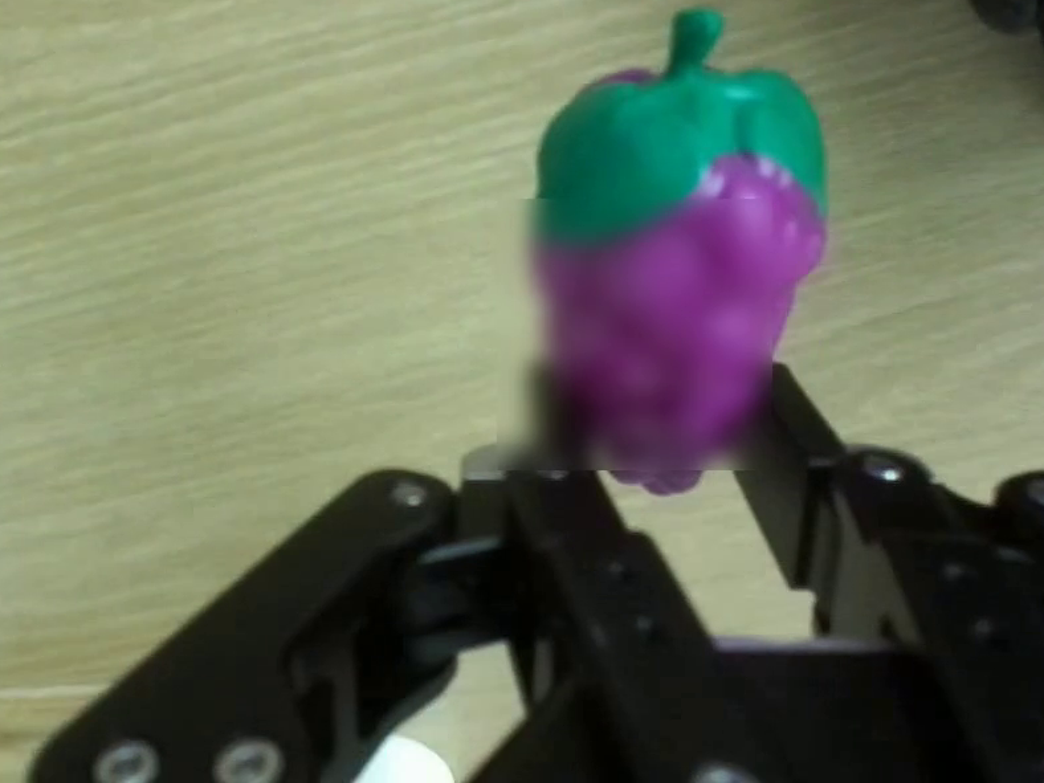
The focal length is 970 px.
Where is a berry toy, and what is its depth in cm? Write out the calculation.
Pixel: (682, 261)
Opposite edges: (538, 188), (793, 301)
Size in the image = sqrt((793 - 538)**2 + (301 - 188)**2) = 279 px
True size ~ 4.0 cm
Depth = focal length * true size / size in the image = 970 * 4.0 / 279 = 13.9 cm
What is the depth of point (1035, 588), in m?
0.11
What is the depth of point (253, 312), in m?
0.28
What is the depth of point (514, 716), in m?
0.38
